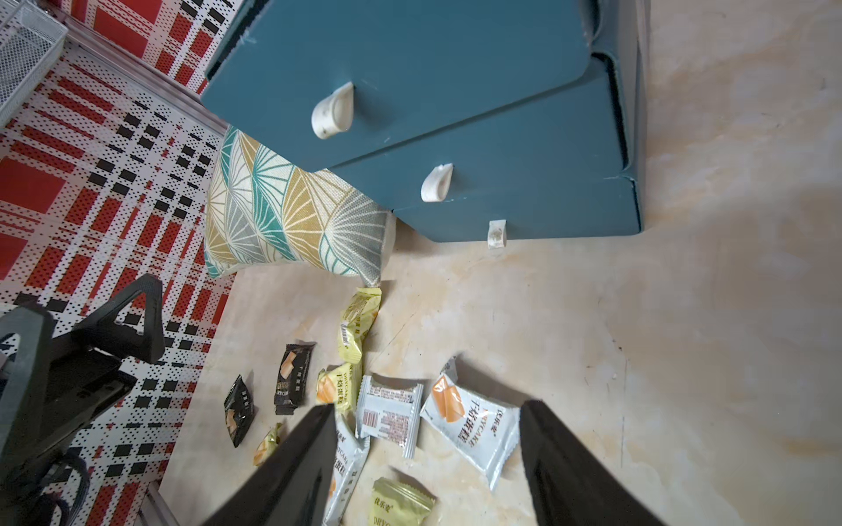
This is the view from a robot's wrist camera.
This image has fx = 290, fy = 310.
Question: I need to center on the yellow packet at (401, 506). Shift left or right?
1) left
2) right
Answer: 1

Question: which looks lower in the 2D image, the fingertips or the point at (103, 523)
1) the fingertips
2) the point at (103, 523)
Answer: 2

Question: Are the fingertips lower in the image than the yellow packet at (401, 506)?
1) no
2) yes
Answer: 1

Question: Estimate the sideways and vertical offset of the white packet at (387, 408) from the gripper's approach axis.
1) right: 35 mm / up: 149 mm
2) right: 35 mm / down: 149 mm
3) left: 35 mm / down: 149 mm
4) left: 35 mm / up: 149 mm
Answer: 3

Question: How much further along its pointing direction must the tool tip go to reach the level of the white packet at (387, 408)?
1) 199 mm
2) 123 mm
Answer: 2

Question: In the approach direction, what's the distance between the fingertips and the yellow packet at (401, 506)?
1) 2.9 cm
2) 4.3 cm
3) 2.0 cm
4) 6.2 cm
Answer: 4

